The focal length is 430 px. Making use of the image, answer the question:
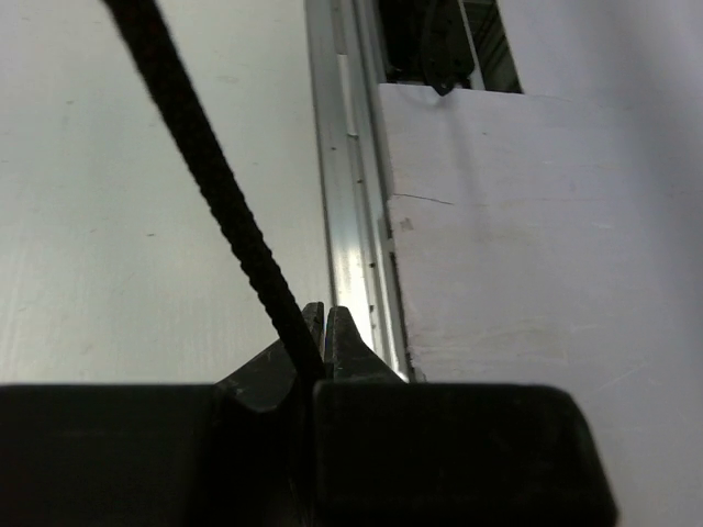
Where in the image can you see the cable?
(209, 181)

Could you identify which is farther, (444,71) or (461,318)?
(444,71)

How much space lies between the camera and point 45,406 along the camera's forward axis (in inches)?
1.32

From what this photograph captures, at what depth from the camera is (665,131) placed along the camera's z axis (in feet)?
1.163

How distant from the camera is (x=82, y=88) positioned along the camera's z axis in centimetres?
27.4

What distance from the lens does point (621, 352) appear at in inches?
10.94

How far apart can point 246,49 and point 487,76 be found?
18.8 cm

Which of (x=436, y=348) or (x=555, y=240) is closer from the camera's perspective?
(x=436, y=348)

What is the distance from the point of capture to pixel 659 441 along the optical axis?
0.263 meters

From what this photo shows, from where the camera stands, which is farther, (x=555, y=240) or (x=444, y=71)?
(x=444, y=71)

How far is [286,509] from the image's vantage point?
73mm

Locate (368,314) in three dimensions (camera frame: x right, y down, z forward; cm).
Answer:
(1.5, 2.8, 26.0)

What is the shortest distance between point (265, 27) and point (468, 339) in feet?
0.863

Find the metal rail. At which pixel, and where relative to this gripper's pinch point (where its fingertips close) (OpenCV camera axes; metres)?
(348, 198), offset (0.009, -0.063, 0.136)

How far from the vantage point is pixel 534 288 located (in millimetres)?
282

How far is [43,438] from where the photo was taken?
0.032 m

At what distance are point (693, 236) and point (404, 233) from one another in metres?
0.231

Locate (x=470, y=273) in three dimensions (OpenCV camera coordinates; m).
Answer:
(0.082, 0.004, 0.276)
